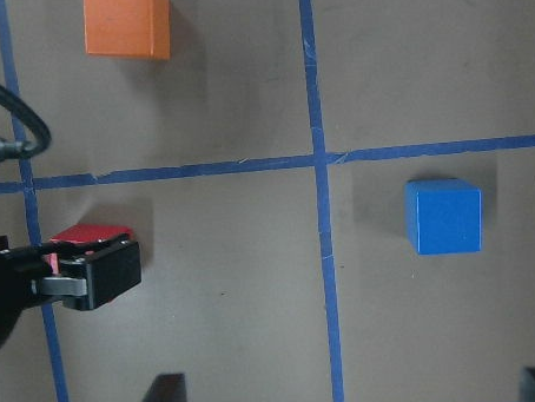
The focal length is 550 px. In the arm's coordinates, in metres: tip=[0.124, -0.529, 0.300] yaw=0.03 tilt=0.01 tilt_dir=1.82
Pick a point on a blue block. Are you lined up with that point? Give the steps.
Blue block: at (443, 208)
Spot straight below the gripper: (325, 218)
Offset right in the image ≈ 0.088 m
Offset up in the image ≈ 0.014 m
Image right, in the arm's axes = (cos(yaw), sin(yaw)) = (cos(0.03), sin(0.03)) = (1.000, 0.030)
Image up, in the arm's axes = (-sin(yaw), cos(yaw)) = (-0.030, 1.000)
Move = offset right × image right + offset up × image up = 0.088 × (1.000, 0.030) + 0.014 × (-0.030, 1.000) = (0.088, 0.017) m
Target = tip + move = (0.124, -0.529) + (0.088, 0.017) = (0.212, -0.512) m
Length of the move = √(0.088² + 0.017²) = 0.090 m
Lined up (within 0.02 m)? 0.090 ≥ 0.02, so no
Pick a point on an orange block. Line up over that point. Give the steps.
Orange block: at (126, 17)
Spot straight below the gripper: (325, 218)
Offset right in the image ≈ -0.139 m
Offset up in the image ≈ 0.158 m
Image right, in the arm's axes = (cos(yaw), sin(yaw)) = (cos(0.03), sin(0.03)) = (1.000, 0.030)
Image up, in the arm's axes = (-sin(yaw), cos(yaw)) = (-0.030, 1.000)
Move = offset right × image right + offset up × image up = -0.139 × (1.000, 0.030) + 0.158 × (-0.030, 1.000) = (-0.144, 0.154) m
Target = tip + move = (0.124, -0.529) + (-0.144, 0.154) = (-0.020, -0.375) m
Length of the move = √((-0.144)² + 0.154²) = 0.211 m
Lined up already (within 0.02 m)? 0.211 ≥ 0.02, so no
